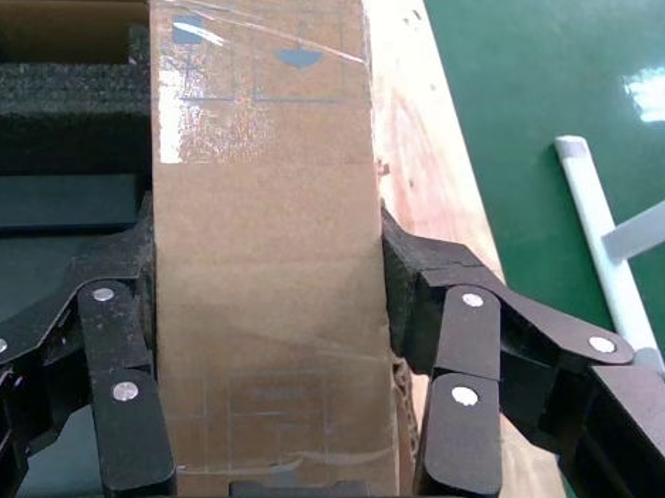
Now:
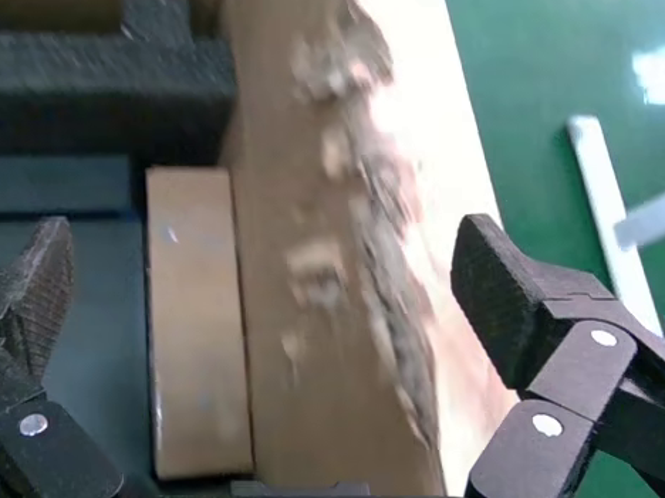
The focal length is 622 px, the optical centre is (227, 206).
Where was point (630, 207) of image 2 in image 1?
[619, 222]
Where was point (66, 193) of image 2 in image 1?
[76, 210]
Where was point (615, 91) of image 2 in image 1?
[600, 111]
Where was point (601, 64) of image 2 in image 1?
[586, 85]
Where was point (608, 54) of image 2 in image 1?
[592, 76]
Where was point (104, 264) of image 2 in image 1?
hidden
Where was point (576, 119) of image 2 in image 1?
[564, 140]
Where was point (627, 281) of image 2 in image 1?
[619, 294]
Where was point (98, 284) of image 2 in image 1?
hidden
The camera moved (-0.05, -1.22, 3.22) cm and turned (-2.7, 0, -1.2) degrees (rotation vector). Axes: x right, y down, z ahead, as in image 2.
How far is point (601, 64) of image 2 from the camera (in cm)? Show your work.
In image 1: (586, 85)
Lens distortion: small
Corrected for the turn = (586, 85) rotated by (2.7, 0, 1.2) degrees = (592, 62)
Shift in x = 592 − 601 = -9 px, too small to triangulate
Depth ≈ 129.2 cm
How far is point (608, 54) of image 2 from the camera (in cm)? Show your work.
In image 1: (592, 76)
Lens distortion: small
Corrected for the turn = (592, 76) rotated by (2.7, 0, 1.2) degrees = (599, 53)
Shift in x = 599 − 608 = -9 px, too small to triangulate
Depth ≈ 130.3 cm
